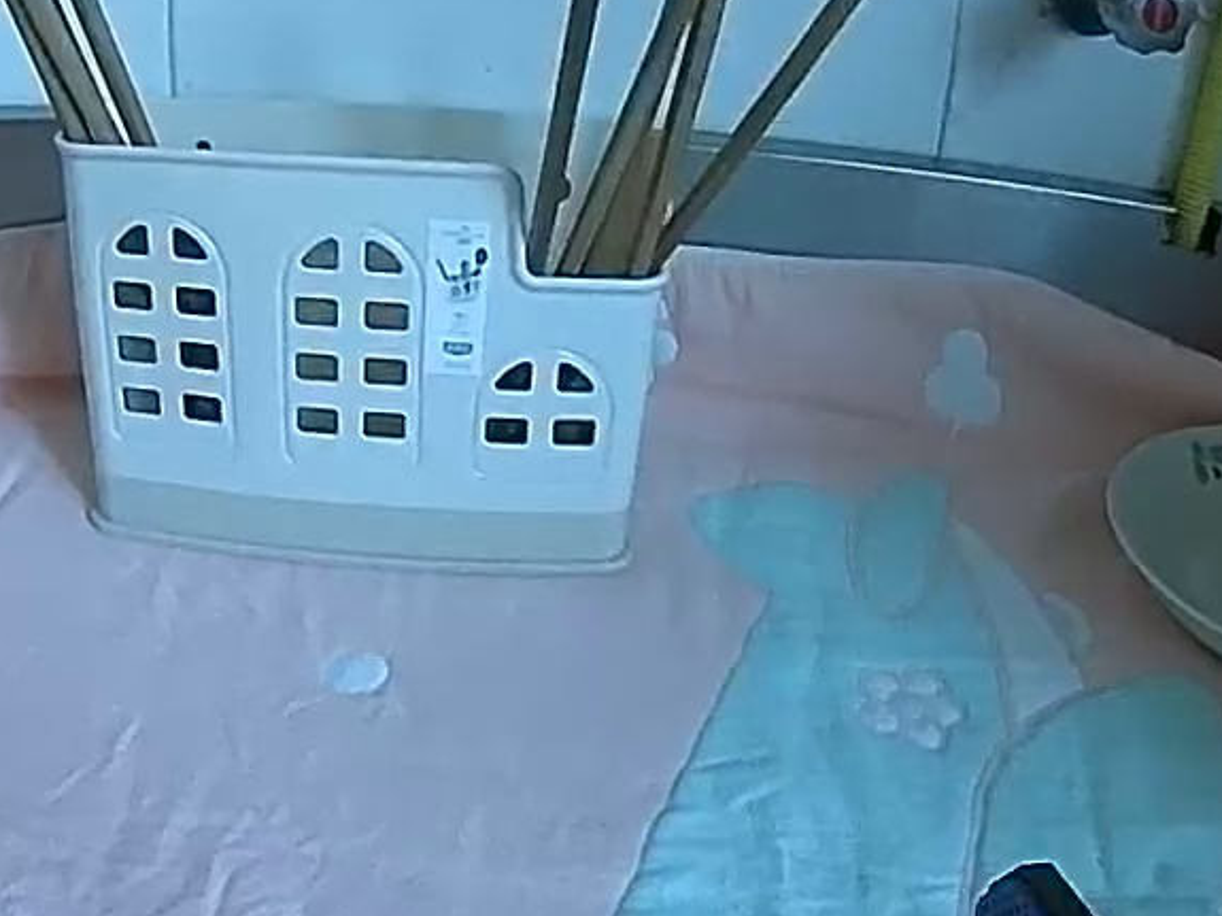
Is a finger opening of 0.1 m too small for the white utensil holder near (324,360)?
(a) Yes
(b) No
a
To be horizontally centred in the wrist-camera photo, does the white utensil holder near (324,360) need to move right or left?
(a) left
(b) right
b
